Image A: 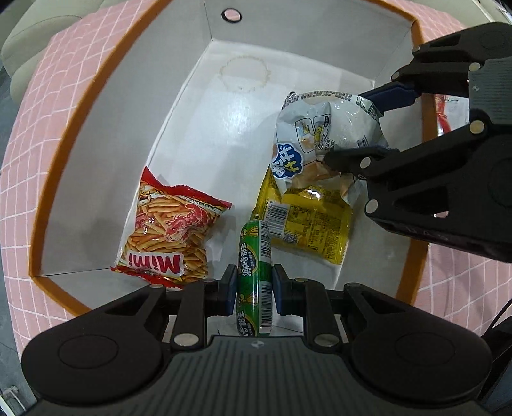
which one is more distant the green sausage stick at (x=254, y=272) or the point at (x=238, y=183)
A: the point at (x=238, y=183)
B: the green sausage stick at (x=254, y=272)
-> A
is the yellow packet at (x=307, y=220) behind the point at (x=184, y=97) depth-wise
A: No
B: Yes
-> A
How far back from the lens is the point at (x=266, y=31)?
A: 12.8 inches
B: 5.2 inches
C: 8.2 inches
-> C
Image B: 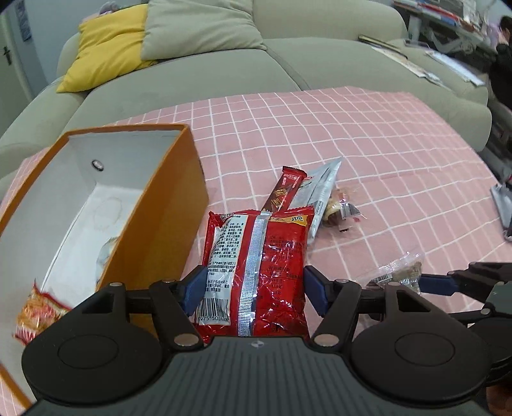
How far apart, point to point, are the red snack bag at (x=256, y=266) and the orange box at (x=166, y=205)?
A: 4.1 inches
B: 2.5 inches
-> A
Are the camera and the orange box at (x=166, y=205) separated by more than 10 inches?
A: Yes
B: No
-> B
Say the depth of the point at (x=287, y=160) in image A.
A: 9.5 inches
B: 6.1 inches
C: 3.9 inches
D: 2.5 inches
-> B
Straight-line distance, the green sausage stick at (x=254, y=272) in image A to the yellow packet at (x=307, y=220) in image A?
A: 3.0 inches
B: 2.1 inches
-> A
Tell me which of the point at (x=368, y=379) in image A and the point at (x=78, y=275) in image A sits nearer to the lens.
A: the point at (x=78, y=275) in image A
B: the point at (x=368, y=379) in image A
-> B
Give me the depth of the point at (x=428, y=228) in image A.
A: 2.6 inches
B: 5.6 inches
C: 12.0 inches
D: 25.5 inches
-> A
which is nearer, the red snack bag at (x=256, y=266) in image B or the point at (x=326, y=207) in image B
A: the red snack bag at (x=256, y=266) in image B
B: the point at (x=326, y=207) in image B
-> A
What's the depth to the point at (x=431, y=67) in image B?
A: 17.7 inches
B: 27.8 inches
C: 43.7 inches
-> B
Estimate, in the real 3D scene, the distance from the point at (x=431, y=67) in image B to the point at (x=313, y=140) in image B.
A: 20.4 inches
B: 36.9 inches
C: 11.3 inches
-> B
